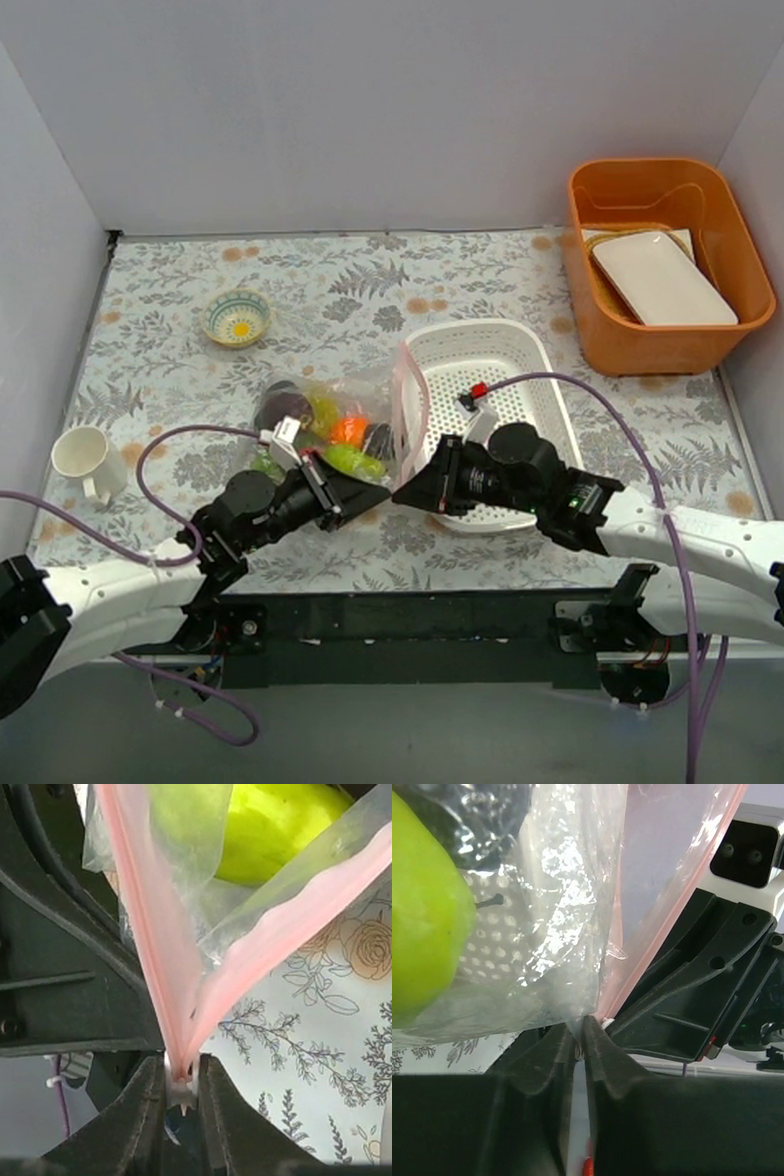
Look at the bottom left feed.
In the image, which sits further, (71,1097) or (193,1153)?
(71,1097)

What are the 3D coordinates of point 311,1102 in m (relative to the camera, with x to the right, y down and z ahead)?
(0.058, 0.062, 0.270)

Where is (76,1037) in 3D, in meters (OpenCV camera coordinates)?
(-0.038, 0.018, 0.168)

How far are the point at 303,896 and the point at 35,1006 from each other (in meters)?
0.093

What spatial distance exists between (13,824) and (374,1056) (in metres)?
0.177

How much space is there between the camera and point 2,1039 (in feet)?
0.590

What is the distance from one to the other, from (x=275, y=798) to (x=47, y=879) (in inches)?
3.42

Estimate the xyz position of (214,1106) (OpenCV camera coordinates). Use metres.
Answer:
(0.004, 0.025, 0.104)

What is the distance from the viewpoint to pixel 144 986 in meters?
0.149

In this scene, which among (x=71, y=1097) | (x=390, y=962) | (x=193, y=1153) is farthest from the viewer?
(x=71, y=1097)

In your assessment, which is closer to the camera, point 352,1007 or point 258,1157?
point 258,1157

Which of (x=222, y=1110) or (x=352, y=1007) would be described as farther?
(x=352, y=1007)

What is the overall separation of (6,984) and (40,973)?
0.042ft

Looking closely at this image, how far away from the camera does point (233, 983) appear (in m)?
0.152

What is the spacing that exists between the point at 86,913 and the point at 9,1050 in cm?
5.4

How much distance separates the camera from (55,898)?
0.166 m

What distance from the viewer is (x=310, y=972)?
272 millimetres

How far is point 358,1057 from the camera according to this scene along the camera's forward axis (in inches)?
9.82

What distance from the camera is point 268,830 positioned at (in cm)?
20.3

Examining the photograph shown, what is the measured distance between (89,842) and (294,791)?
0.075 meters

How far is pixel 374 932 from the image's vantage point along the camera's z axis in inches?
9.58

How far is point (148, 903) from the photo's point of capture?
5.94 inches

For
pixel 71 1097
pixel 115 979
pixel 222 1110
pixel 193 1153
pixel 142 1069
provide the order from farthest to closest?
pixel 71 1097, pixel 193 1153, pixel 115 979, pixel 142 1069, pixel 222 1110
